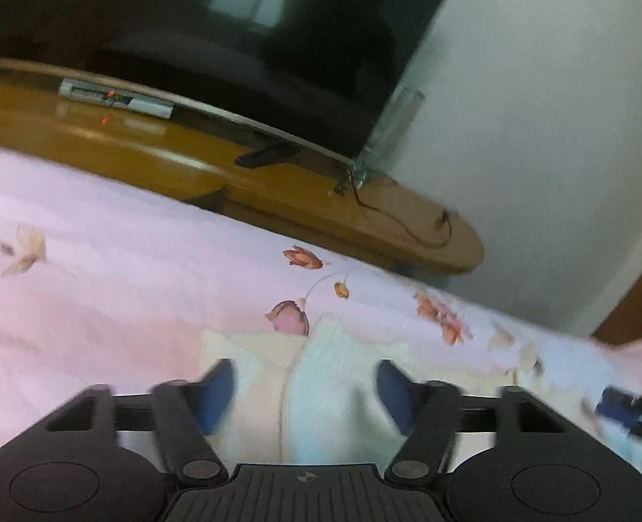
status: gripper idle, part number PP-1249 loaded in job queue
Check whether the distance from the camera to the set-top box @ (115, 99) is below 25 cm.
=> No
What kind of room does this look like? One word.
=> bedroom
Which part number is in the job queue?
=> PP-1249
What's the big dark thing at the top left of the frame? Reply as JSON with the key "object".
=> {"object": "television"}
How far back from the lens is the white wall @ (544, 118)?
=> 93.5 cm
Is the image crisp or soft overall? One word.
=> soft
